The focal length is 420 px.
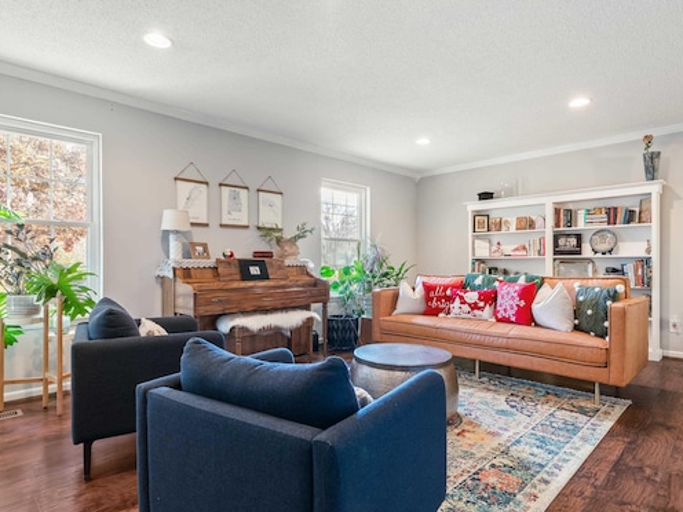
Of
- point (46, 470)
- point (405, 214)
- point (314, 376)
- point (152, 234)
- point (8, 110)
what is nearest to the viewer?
point (314, 376)

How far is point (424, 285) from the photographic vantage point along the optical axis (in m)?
4.31

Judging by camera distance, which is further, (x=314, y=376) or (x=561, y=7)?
(x=561, y=7)

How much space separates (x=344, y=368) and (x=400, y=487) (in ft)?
1.34

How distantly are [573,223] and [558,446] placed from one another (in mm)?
3262

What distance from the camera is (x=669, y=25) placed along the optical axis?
7.87 feet

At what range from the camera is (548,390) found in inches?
129

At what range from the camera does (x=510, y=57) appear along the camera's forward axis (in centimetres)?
280

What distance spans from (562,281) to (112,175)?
3.89 meters

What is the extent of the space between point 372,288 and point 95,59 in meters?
3.49

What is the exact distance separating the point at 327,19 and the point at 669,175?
396cm

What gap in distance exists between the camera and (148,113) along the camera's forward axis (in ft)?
12.4

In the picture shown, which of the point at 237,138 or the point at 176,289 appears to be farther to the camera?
the point at 237,138

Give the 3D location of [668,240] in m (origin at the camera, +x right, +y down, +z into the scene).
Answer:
(3.38, -0.16, 4.27)

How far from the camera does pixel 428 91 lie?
11.1ft

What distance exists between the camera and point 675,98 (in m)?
3.49

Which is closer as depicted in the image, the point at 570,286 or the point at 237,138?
the point at 570,286

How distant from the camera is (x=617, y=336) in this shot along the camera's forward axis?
278cm

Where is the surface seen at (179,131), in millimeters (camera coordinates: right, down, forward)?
(-1487, -1147, 3981)

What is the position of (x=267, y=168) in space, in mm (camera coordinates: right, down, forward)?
(-793, -945, 4642)

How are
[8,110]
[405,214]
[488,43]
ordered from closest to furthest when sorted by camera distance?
[488,43] → [8,110] → [405,214]

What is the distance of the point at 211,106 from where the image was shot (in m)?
3.84

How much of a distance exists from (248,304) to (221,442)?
2740 millimetres
